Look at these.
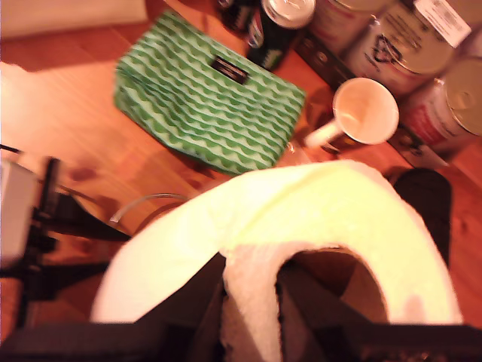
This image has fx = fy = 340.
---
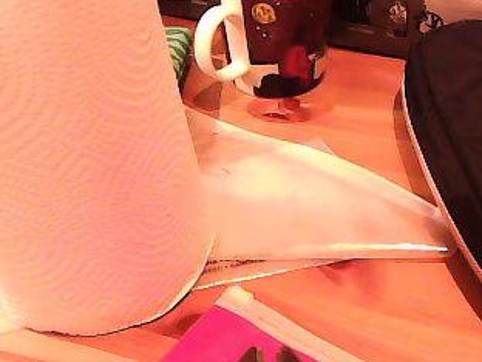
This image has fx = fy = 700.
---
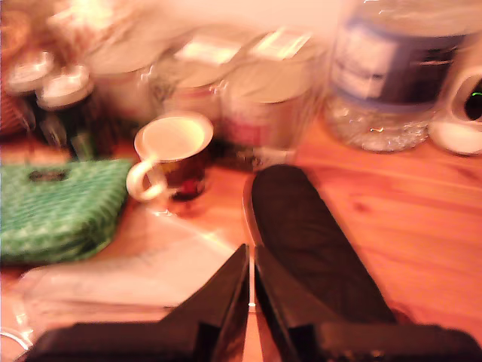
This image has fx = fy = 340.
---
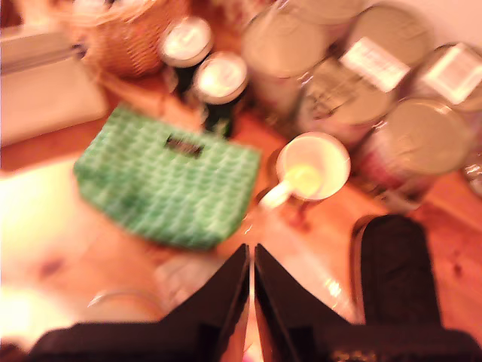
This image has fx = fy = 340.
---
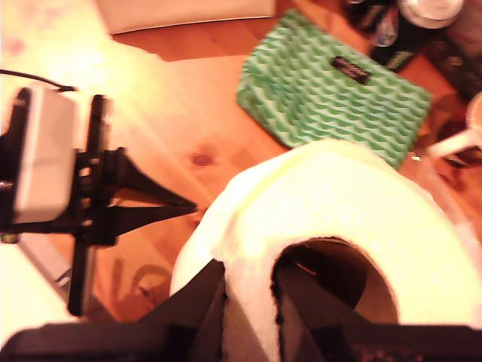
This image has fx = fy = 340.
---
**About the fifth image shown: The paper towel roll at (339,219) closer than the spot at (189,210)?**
Yes.

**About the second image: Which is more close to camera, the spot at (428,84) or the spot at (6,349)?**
The spot at (6,349) is closer.

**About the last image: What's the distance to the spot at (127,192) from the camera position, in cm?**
Close to 28.6 centimeters.

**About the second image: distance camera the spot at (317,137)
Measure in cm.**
That's 46.0 centimeters.

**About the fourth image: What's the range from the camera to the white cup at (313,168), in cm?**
It's roughly 42.6 centimeters from the lens.

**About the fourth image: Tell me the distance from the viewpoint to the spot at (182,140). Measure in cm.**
Estimated at 48.5 centimeters.

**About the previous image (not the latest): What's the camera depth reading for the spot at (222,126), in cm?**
The camera is 45.4 centimeters from the spot at (222,126).

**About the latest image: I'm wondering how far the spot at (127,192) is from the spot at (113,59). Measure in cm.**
My estimate is 25.9 centimeters.

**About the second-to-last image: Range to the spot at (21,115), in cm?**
It's 44.8 centimeters away.

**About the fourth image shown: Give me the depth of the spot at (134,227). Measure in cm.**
41.5 centimeters.

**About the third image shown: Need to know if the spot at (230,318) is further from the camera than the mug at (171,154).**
No.

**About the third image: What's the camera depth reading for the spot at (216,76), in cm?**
43.3 centimeters from the camera.

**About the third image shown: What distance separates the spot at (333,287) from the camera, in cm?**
The depth is 30.5 centimeters.

